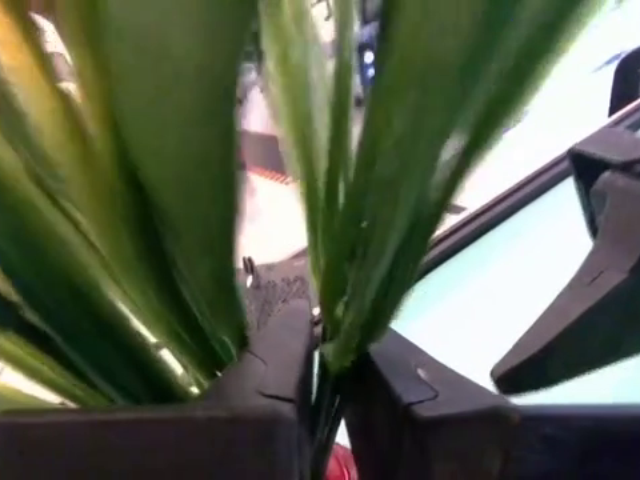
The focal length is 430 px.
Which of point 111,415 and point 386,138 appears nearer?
point 111,415

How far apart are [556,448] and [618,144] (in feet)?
0.578

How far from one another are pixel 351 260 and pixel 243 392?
0.100ft

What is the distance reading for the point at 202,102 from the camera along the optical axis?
0.083 meters

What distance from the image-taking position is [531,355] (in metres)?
0.148

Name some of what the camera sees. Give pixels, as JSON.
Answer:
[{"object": "thin green stem", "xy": [322, 350]}]

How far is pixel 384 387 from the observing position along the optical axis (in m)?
0.066

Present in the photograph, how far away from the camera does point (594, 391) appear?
0.796ft

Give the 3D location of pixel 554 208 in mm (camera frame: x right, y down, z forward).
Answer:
(195, -26, 377)

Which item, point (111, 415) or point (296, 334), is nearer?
point (111, 415)

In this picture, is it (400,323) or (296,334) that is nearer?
(296,334)

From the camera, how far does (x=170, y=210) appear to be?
0.089m

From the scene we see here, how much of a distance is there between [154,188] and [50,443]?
62 mm

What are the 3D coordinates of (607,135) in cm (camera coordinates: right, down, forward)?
(11.6, -4.2, 18.4)

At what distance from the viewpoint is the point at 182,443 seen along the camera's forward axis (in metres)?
0.035

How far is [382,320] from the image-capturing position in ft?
0.268

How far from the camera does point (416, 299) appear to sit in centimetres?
33.0
